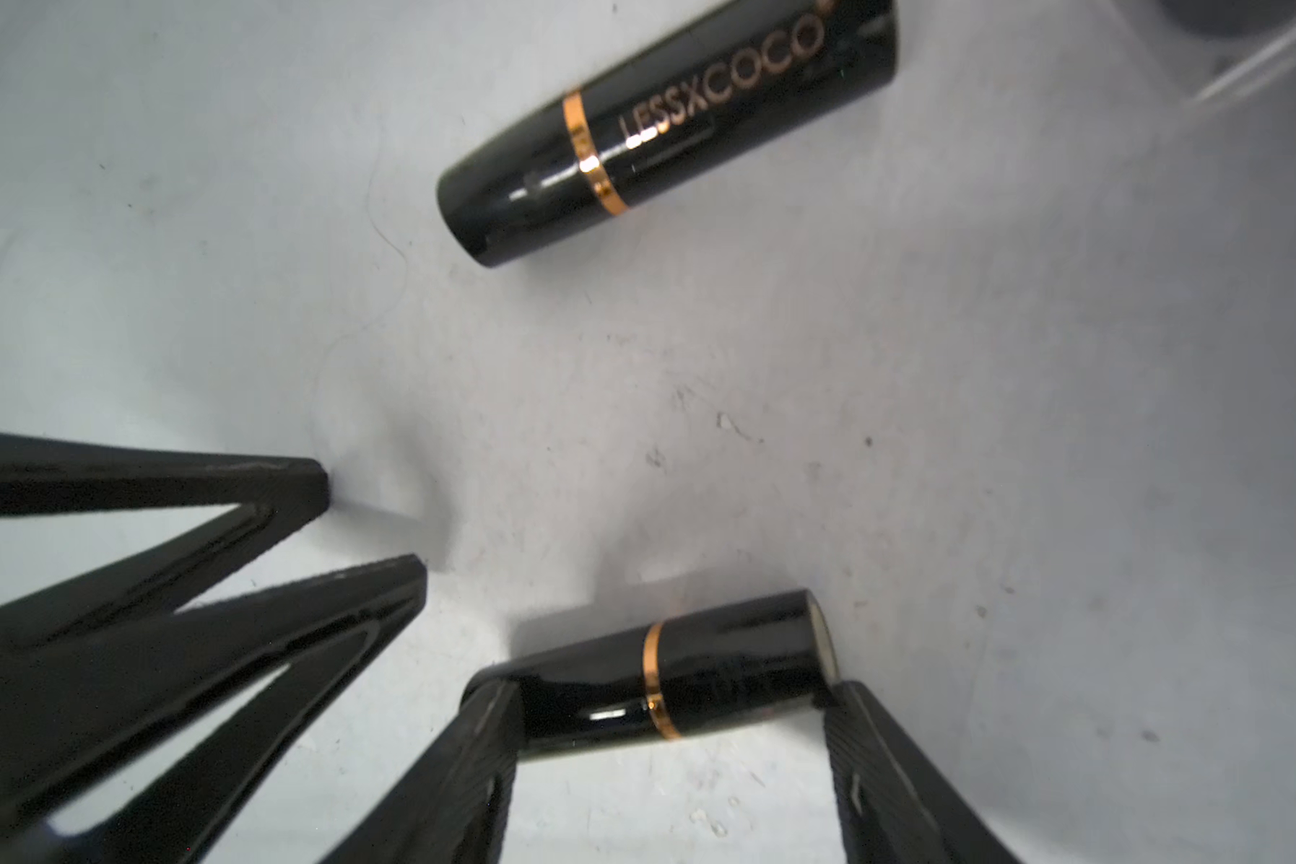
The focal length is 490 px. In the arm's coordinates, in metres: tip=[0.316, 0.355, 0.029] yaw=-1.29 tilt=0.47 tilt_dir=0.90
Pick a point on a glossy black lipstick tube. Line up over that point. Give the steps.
Glossy black lipstick tube: at (767, 62)
Going straight down, the gripper lands at: (675, 707)
Error right in the image ≈ 0.016 m
Error up in the image ≈ 0.106 m
Image right, in the arm's axes = (cos(yaw), sin(yaw)) = (cos(-1.29), sin(-1.29)) = (0.277, -0.961)
Image up, in the arm's axes = (-sin(yaw), cos(yaw)) = (0.961, 0.277)
Move = error right × image right + error up × image up = 0.016 × (0.277, -0.961) + 0.106 × (0.961, 0.277) = (0.106, 0.014) m
New position = tip + move = (0.316, 0.355) + (0.106, 0.014) = (0.422, 0.369) m
Length of the move = √(0.106² + 0.014²) = 0.107 m
Lined up already (within 0.02 m)? 0.107 ≥ 0.02, so no
